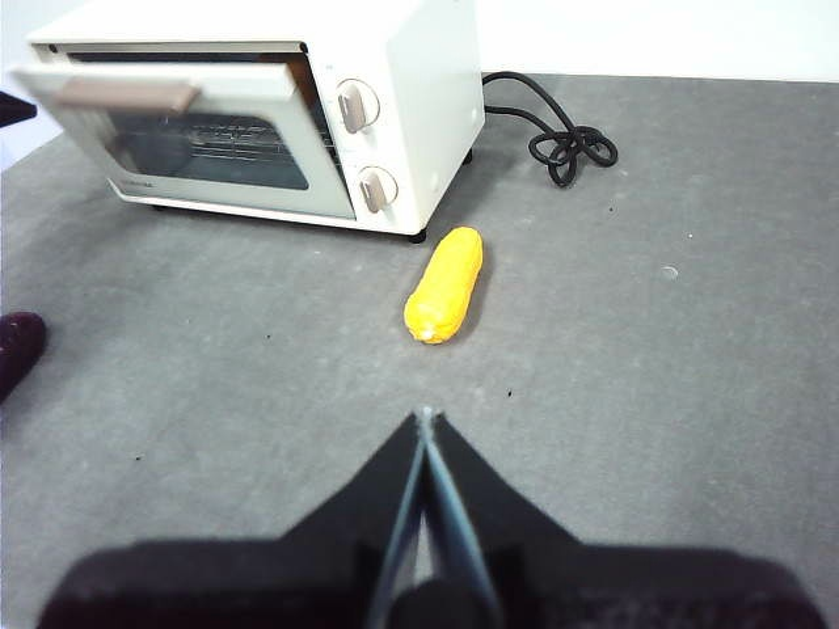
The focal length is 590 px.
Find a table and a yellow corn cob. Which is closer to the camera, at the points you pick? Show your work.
Table: at (682, 395), depth ≈ 40.6 cm
Yellow corn cob: at (446, 283), depth ≈ 46.6 cm
Depths: 40.6 < 46.6
Closer to the camera: table
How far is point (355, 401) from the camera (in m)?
0.44
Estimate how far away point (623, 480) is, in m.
0.37
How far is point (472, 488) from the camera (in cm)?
9.4
